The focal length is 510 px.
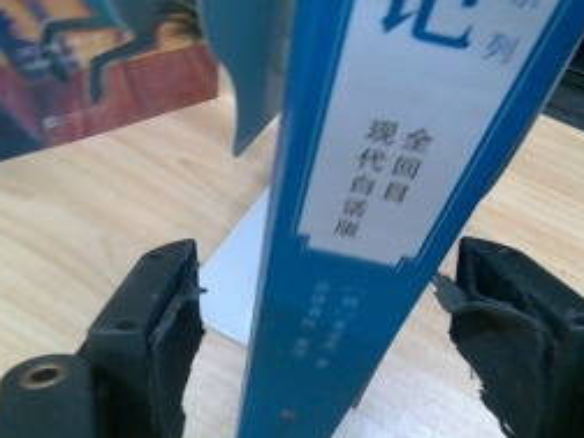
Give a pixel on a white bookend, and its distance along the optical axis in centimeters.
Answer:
[242,274], 22.0 centimeters

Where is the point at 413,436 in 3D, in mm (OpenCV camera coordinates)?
(46, 82, 186)

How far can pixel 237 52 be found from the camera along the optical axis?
184 mm

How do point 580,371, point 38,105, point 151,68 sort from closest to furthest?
point 580,371 → point 38,105 → point 151,68

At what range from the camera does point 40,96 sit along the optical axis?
0.239 metres

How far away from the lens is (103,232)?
0.227 meters

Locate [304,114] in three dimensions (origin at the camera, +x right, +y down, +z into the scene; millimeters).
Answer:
(2, -13, 64)

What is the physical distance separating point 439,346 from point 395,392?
3.1 cm

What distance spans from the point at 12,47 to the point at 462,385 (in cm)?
23.8

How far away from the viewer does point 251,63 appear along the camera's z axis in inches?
7.61

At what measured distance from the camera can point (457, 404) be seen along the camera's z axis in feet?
0.645

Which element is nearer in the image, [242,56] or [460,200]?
[460,200]

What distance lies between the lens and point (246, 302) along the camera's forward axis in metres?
0.211

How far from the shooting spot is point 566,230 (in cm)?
27.0

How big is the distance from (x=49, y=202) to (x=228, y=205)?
0.083m

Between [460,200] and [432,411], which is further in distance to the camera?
[432,411]

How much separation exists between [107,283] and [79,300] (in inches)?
0.50

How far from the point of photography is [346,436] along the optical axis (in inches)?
7.18
